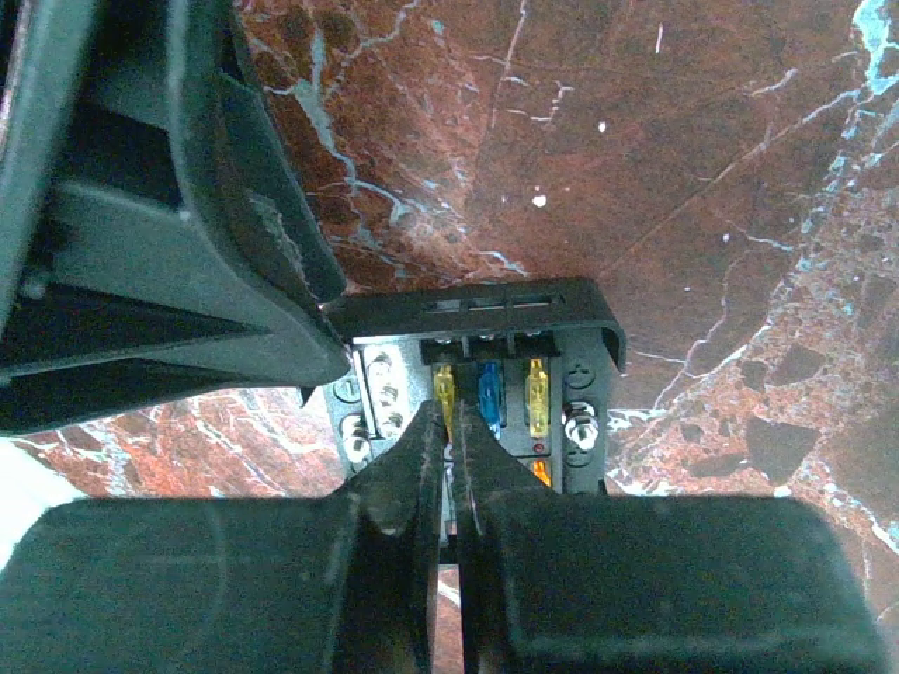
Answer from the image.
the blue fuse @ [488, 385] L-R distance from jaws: right: 1.5 centimeters
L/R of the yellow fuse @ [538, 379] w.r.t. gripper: right
